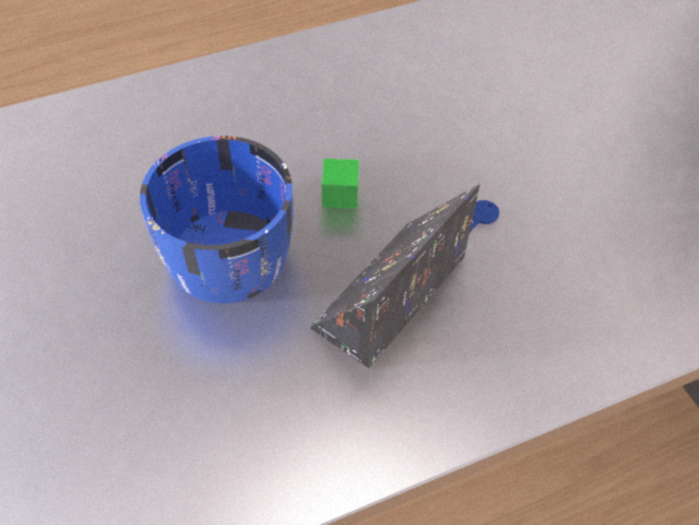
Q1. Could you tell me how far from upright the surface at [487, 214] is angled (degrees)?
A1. 89°

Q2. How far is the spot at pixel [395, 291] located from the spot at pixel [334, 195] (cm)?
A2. 17.0 cm

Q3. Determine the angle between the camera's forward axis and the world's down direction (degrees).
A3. 36°

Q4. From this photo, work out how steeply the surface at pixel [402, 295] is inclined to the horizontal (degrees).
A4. 90°

